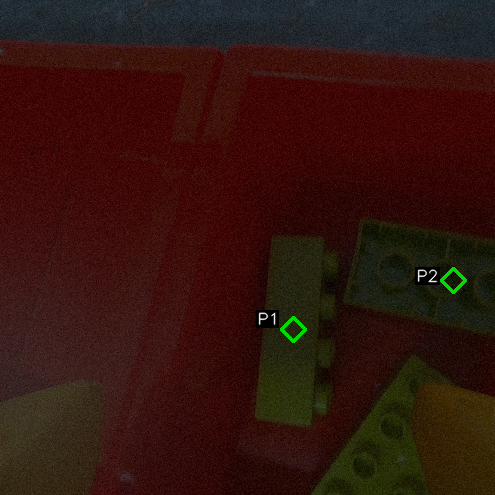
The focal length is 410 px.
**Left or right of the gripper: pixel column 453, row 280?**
right

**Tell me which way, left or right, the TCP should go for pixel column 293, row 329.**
right

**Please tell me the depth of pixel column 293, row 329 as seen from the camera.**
14.0 cm

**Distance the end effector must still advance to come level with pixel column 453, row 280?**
5.1 cm

